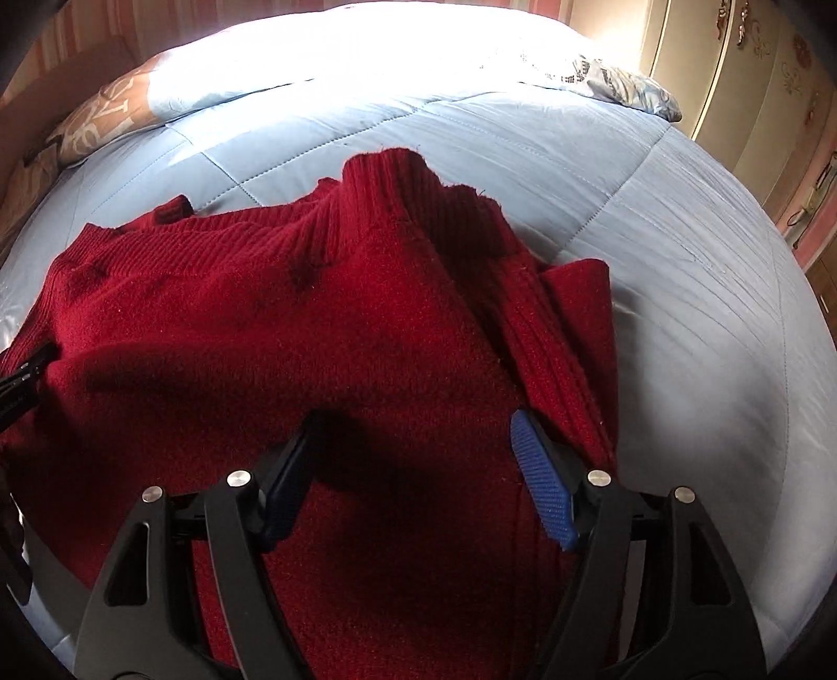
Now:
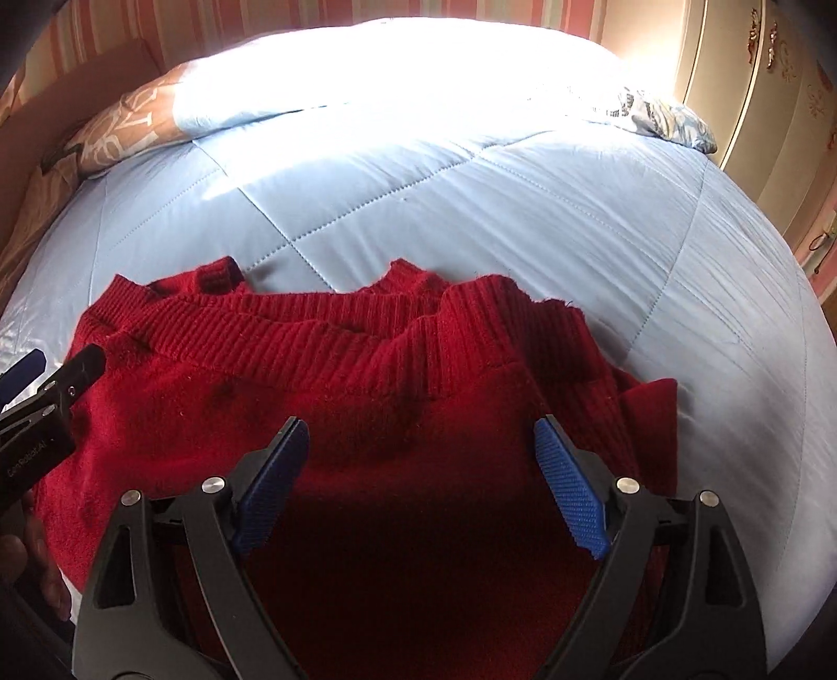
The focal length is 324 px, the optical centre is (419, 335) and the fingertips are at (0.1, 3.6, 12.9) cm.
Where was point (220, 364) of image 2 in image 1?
[158, 269]
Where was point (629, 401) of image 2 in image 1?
[551, 279]
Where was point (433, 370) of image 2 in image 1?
[331, 237]
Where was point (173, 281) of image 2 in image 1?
[135, 222]
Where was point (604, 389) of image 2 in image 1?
[519, 262]
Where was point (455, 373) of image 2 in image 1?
[349, 236]
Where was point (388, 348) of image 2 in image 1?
[295, 225]
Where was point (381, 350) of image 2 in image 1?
[288, 228]
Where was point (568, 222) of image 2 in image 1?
[504, 155]
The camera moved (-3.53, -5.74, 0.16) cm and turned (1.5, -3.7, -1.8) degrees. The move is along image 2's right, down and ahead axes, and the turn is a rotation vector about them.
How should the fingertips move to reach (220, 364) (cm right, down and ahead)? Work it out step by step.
Match in image 1: (158, 269)
Lens distortion: too large to triangulate
Depth ~ 15.9 cm
Right of the camera ~ -11.3 cm
Down from the camera ~ 1.7 cm
Offset = (right, down, depth) - fingertips = (-11.3, 1.7, 15.9) - (0.1, 3.6, 12.9) = (-11.4, -1.9, 3.0) cm
Would closing now pinch that exact spot? no
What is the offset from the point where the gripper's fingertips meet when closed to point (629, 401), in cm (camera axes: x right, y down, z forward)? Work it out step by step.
Match in image 1: (551, 279)
Lens distortion: too large to triangulate
Depth ~ 13.8 cm
Right of the camera ~ 10.8 cm
Down from the camera ~ 3.4 cm
Offset = (right, down, depth) - fingertips = (10.8, 3.4, 13.8) - (0.1, 3.6, 12.9) = (10.7, -0.2, 0.9) cm
Would closing now pinch that exact spot? no
